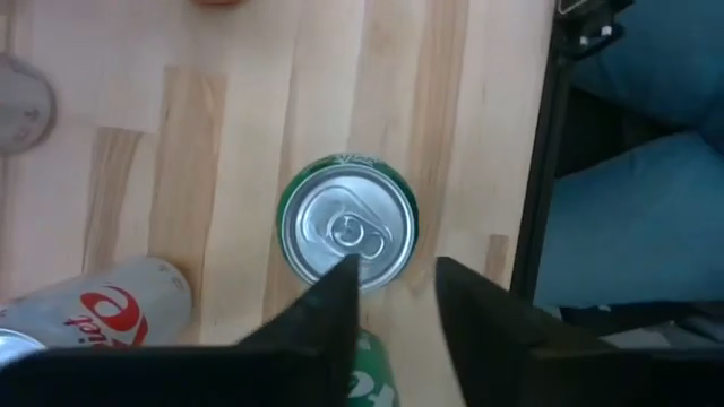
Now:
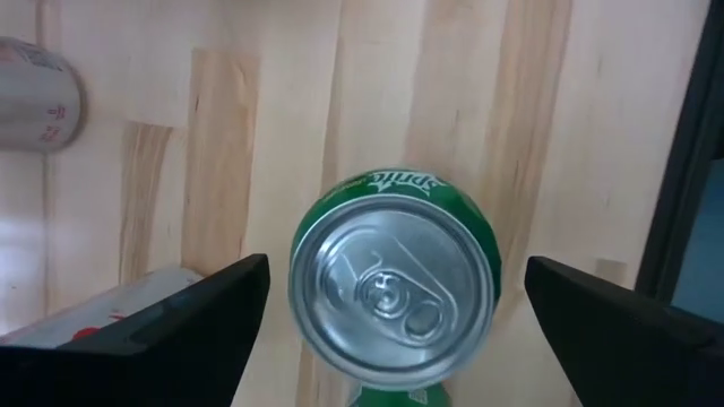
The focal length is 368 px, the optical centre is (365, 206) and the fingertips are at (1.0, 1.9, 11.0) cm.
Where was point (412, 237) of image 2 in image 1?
[364, 193]
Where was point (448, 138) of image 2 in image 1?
[379, 145]
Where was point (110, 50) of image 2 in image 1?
[83, 62]
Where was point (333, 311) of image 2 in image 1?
[311, 243]
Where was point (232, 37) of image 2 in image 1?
[201, 57]
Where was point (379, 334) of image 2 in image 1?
[343, 256]
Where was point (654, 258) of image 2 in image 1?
[526, 231]
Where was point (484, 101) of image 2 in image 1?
[405, 118]
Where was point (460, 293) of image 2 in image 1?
[394, 228]
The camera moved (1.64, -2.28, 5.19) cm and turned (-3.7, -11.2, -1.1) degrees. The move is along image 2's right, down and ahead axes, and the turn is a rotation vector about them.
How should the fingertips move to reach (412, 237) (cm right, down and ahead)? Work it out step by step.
In image 1: (364, 193)
Lens distortion: small
Without the rotation = (364, 193) rotated by (3.7, 11.2, 1.1) degrees = (437, 169)
Shift in y = 169 - 237 = -68 px
Pixels from centre = 169 - 206 = -37 px
Depth = (focal length * move down - pixels from centre * move ahead) / shift = (368 * (-2.28) - (-37) * 5.19) / (-68) = (-839.04 - (-192.03)) / (-68) = -647.01 / (-68) = 9.5 cm
Right of the camera = (x - centre x) * depth / focal length = (412 - 365) * 9.5 / 368 = 1.2 cm
Down from the camera = (y - centre y) * depth / focal length = (237 - 206) * 9.5 / 368 = 0.8 cm
From the fingertips = (right, down, depth) - fingertips = (1.2, 0.8, 9.5) - (1.0, 1.9, 11.0) = (0.2, -1.1, -1.5) cm
Is that point where the fingertips would close? maybe
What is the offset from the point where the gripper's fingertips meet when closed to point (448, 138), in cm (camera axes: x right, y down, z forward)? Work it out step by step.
In image 1: (379, 145)
Lens distortion: small
Without the rotation = (379, 145) rotated by (3.7, 11.2, 1.1) degrees = (455, 119)
Shift in y = 119 - 138 = -19 px
Pixels from centre = 119 - 206 = -87 px
Depth = (focal length * move down - pixels from centre * move ahead) / shift = (368 * (-2.28) - (-87) * 5.19) / (-19) = (-839.04 - (-451.53)) / (-19) = -387.51 / (-19) = 20.4 cm
Right of the camera = (x - centre x) * depth / focal length = (448 - 365) * 20.4 / 368 = 4.6 cm
Down from the camera = (y - centre y) * depth / focal length = (138 - 206) * 20.4 / 368 = -3.8 cm
From the fingertips = (right, down, depth) - fingertips = (4.6, -3.8, 20.4) - (1.0, 1.9, 11.0) = (3.6, -5.7, 9.4) cm
Is that point where the fingertips would close? no
